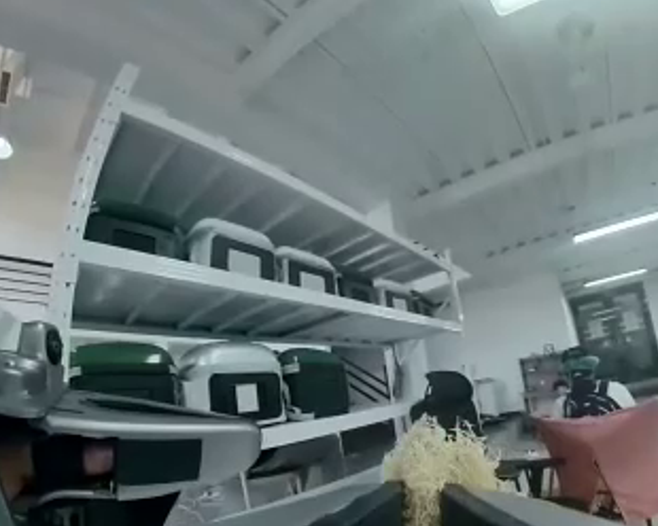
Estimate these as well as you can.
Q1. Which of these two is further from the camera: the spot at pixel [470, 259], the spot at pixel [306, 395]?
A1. spot at pixel [470, 259]

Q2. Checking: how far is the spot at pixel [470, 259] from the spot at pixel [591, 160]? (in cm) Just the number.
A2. 238

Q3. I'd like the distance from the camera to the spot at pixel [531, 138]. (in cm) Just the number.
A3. 225

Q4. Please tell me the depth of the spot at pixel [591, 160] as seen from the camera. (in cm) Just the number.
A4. 220

